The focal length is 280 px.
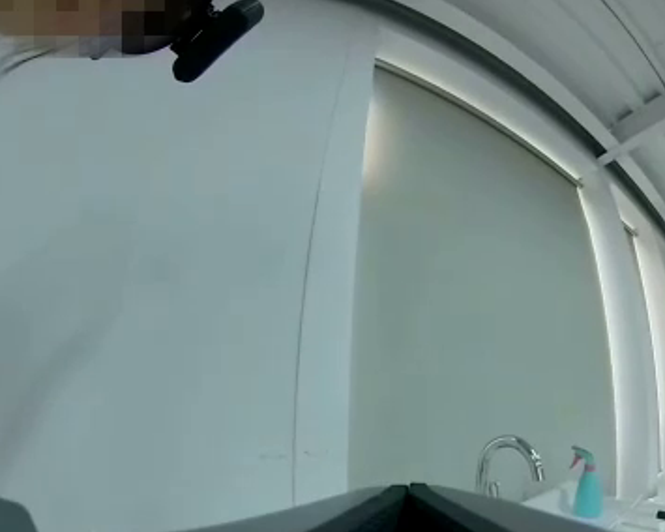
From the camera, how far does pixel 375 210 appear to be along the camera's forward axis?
0.880 meters

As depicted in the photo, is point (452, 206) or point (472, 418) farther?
point (452, 206)

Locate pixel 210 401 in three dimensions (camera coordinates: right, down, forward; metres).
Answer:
(-0.206, 0.205, 0.425)

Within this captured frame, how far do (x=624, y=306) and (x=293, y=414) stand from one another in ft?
5.847

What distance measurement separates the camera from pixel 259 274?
53.6 cm

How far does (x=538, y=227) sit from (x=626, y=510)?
121.8cm

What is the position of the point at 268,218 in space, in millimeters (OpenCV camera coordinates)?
(-126, -95, 590)

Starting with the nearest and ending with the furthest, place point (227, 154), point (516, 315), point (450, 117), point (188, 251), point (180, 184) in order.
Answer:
1. point (188, 251)
2. point (180, 184)
3. point (227, 154)
4. point (516, 315)
5. point (450, 117)

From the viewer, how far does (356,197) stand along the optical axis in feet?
2.179

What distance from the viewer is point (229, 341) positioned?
47.3cm

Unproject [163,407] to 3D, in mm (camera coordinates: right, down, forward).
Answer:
(-281, 204, 405)

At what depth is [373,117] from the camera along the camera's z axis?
3.538 ft

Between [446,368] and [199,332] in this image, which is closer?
[199,332]

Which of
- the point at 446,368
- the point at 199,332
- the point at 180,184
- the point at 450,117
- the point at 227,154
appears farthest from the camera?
the point at 450,117

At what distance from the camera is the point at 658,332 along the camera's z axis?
127.8cm

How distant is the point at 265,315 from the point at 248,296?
0.045 meters

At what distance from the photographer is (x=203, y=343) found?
0.462m

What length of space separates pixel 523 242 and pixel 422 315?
0.680 meters

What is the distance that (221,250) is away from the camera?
21.25 inches

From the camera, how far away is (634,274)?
43.33 inches

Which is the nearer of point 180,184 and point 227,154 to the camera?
point 180,184

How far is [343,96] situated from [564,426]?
140.3cm

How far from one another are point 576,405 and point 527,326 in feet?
1.482
